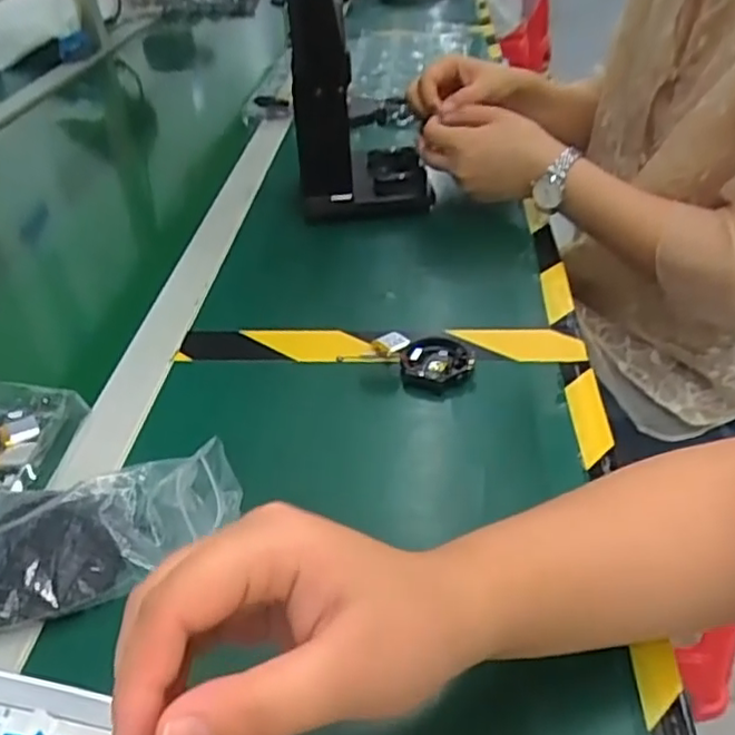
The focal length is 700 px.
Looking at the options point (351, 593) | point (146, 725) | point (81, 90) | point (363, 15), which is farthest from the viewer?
point (363, 15)

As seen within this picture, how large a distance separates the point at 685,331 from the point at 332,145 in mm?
383

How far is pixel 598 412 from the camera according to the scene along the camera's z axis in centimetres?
44.1

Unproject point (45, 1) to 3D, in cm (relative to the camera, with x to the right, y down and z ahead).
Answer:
(-59.2, -67.1, 127.7)

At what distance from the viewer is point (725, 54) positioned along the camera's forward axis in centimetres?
59.1

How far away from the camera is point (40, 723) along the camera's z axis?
299 mm

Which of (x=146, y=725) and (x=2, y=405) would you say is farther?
(x=2, y=405)

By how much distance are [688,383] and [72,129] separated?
5.172ft

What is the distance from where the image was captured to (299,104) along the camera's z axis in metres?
0.659

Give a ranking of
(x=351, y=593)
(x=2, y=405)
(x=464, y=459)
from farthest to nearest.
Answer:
(x=2, y=405)
(x=464, y=459)
(x=351, y=593)

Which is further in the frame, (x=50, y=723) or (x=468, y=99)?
(x=468, y=99)

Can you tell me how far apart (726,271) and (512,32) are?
2.232m

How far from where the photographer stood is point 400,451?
17.33 inches

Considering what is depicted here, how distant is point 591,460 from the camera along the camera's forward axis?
0.416 m

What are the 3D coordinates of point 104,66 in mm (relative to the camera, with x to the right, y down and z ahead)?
(-497, -567, 1313)

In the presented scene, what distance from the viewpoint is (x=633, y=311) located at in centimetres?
70.4

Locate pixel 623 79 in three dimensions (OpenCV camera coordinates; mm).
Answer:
(278, -313, 770)

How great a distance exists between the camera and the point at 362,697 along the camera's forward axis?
20.1 cm

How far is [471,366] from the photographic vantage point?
0.481 metres

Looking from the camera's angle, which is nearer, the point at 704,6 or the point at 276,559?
the point at 276,559

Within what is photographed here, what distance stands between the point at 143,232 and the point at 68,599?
1.519 meters

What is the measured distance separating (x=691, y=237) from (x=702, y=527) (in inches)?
14.25

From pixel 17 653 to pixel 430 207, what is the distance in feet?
1.658
